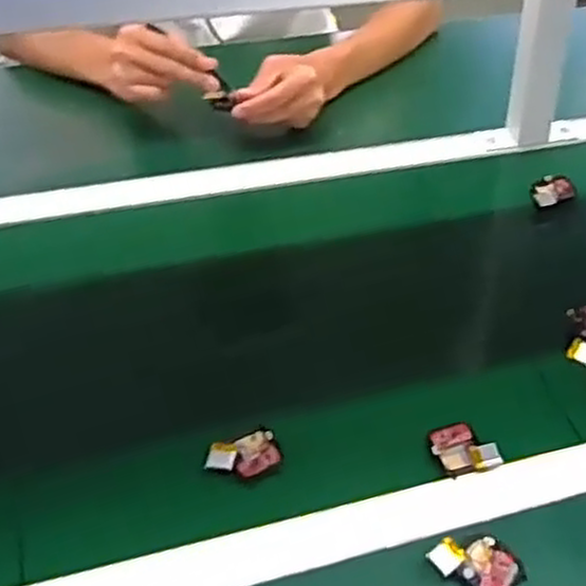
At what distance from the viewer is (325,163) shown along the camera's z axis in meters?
0.94

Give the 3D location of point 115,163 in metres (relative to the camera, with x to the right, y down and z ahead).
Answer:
(-0.195, -0.147, 0.969)

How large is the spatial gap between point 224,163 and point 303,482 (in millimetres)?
469

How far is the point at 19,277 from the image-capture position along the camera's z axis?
79.5 centimetres

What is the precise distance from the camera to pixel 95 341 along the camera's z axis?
32.55 inches

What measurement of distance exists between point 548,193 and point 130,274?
0.44m

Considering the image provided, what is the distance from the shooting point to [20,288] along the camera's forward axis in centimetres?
79.2

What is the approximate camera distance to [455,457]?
582 mm

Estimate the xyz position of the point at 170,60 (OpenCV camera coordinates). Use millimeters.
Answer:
(-118, -237, 861)

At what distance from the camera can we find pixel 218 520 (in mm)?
599

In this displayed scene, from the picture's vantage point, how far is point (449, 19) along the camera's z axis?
1.07 metres

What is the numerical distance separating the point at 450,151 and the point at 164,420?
43.2 centimetres

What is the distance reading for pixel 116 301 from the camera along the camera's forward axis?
843 millimetres

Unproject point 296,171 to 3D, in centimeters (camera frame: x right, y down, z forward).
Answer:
(1.0, -13.8, 93.5)

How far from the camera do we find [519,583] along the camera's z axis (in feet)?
1.63

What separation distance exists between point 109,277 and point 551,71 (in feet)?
1.66
